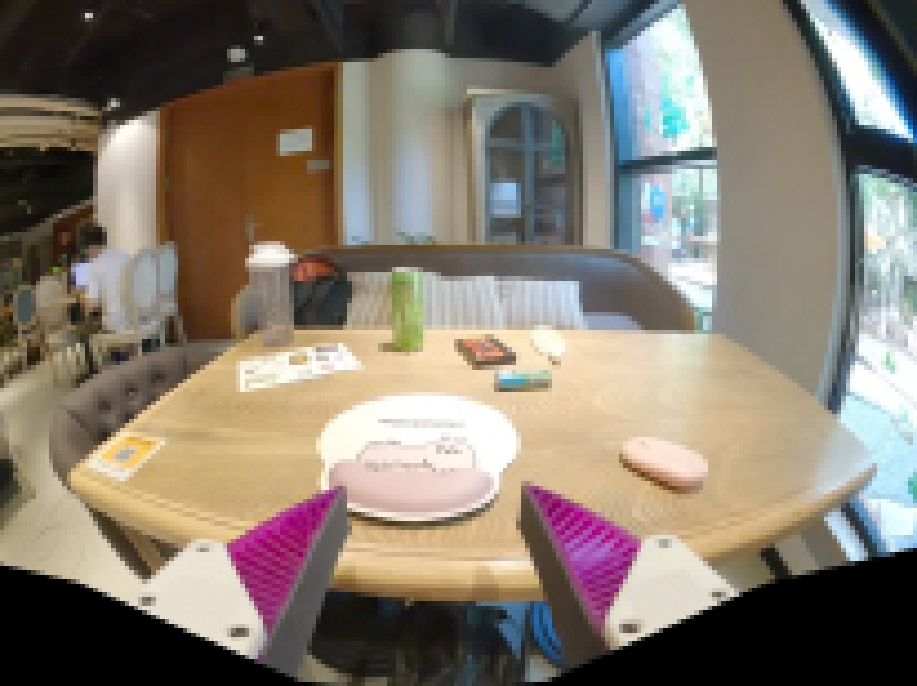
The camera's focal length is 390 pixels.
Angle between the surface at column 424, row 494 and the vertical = 82°
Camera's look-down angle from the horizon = 20°
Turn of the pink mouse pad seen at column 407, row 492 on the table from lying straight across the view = 6°
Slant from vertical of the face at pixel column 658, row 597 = 72°
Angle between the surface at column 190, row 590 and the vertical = 73°
